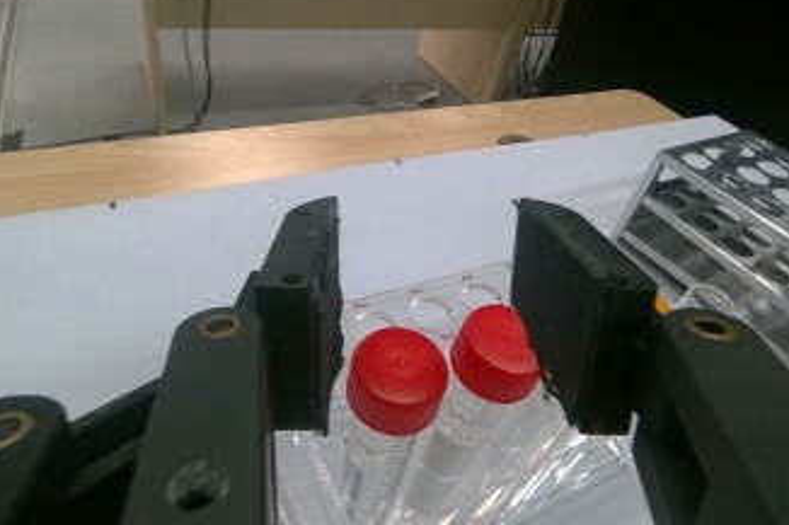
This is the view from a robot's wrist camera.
**What distance is the red cap seen at (398, 364) from the camera at? No need to be exact.**
about 4 inches

